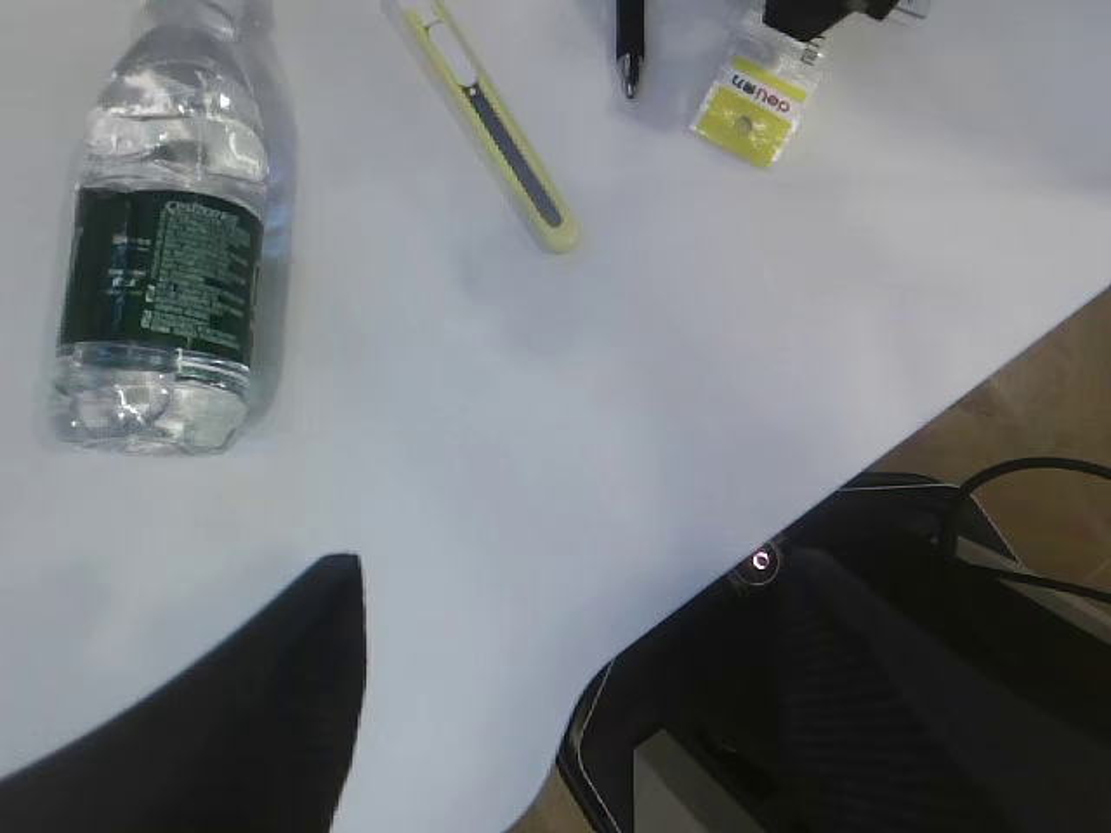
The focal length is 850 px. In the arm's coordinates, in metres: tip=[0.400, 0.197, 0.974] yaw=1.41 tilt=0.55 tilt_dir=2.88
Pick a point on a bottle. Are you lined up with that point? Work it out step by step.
Bottle: pixel (157, 334)
Going straight down, the gripper lands at: (531, 566)
Offset right in the picture ≈ -0.120 m
Offset up in the picture ≈ 0.073 m
Picture right, in the arm's axes = (cos(yaw), sin(yaw)) = (cos(1.41), sin(1.41)) = (0.160, 0.987)
Picture up, in the arm's axes = (-sin(yaw), cos(yaw)) = (-0.987, 0.160)
Move = offset right · picture right + offset up · picture up = -0.120 · (0.160, 0.987) + 0.073 · (-0.987, 0.160) = (-0.091, -0.107) m
New position = tip + move = (0.400, 0.197) + (-0.091, -0.107) = (0.309, 0.090) m
Distance to move = √((-0.091)² + (-0.107)²) = 0.140 m
Lined up (within 0.02 m)? 0.140 ≥ 0.02, so no
